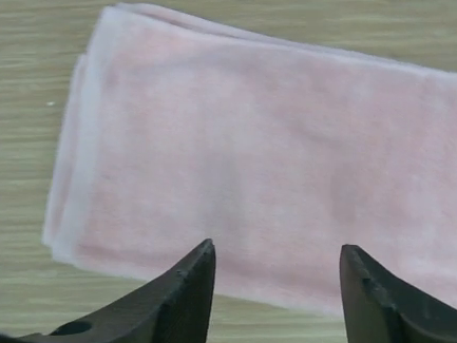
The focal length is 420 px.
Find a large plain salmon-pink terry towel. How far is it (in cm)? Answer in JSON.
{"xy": [283, 150], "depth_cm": 30.4}
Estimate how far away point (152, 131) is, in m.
0.306
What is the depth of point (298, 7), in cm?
30.1
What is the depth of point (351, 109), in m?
0.301
